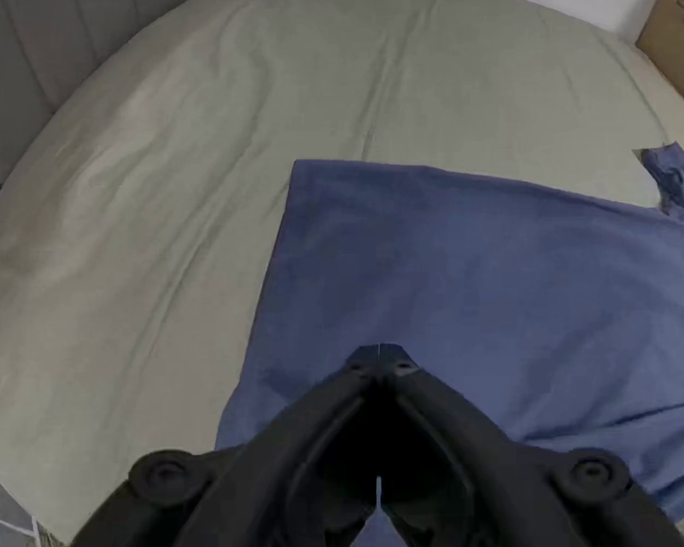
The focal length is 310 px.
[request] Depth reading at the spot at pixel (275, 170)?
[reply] 25.8 cm.
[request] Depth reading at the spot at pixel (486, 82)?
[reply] 31.6 cm.
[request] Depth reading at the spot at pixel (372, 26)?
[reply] 38.2 cm.
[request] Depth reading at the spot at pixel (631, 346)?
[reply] 18.3 cm.
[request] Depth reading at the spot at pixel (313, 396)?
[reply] 8.5 cm.
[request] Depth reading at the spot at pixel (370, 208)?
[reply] 23.8 cm.
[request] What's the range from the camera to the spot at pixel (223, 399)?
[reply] 18.5 cm.
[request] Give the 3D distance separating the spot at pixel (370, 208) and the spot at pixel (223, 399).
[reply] 17.4 cm.
